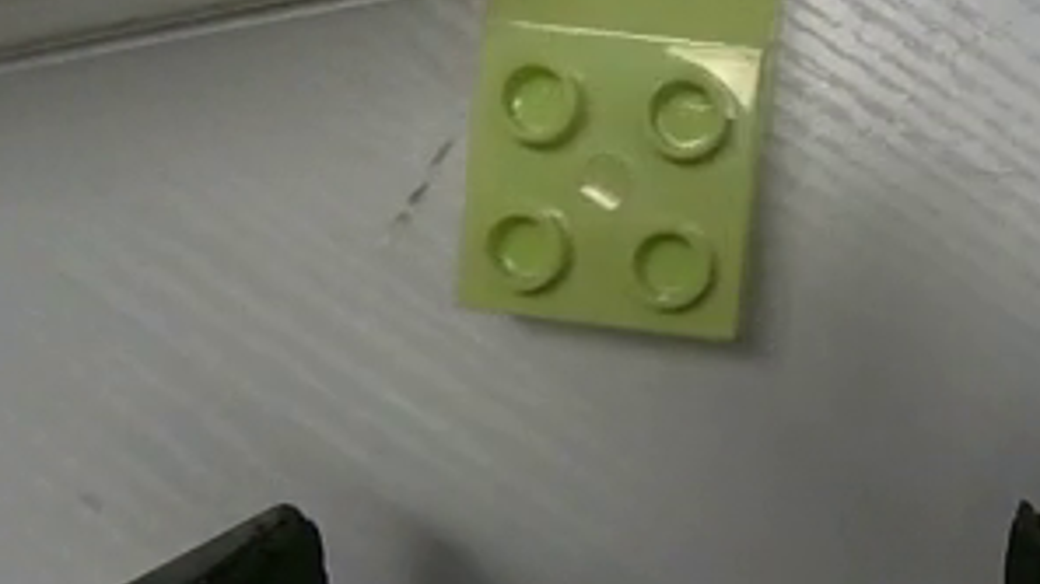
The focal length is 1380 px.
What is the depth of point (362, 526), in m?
0.178
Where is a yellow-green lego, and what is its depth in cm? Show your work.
Position in the image: (628, 29)
Edge pixels: (477, 103), (758, 140)
Size in pixels = √((758 − 477)² + (140 − 103)²) = 283 px
True size ≈ 3.1 cm
Distance = focal length × true size ÷ size in pixels = 1380 × 3.1 ÷ 283 = 15.1 cm
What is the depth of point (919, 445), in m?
0.170
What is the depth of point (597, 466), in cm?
17.4
